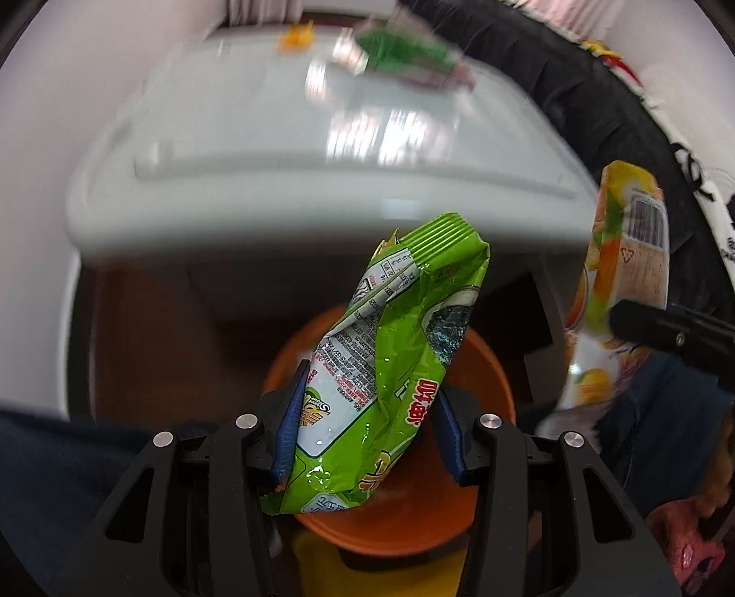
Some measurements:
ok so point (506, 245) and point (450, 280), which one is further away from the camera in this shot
point (506, 245)
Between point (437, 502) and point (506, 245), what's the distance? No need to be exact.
0.28 metres
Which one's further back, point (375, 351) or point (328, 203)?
point (328, 203)
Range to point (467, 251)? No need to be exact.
0.10 metres
